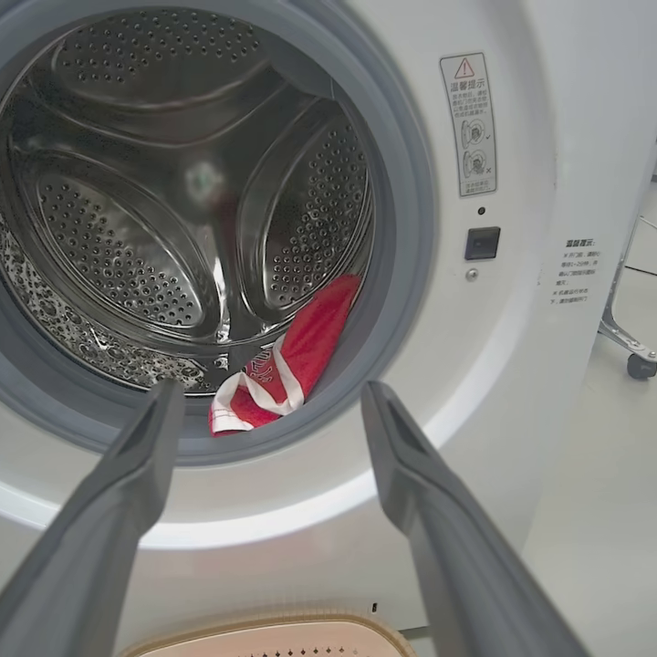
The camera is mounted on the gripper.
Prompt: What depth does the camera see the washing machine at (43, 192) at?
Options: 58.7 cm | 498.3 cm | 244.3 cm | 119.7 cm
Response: 58.7 cm

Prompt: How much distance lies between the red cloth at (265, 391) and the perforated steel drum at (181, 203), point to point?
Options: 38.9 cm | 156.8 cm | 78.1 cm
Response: 38.9 cm

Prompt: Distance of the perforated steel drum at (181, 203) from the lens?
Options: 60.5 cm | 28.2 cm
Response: 60.5 cm

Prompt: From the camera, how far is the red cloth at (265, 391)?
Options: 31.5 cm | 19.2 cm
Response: 31.5 cm

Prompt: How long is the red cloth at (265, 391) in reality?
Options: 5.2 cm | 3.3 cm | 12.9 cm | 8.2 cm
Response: 12.9 cm

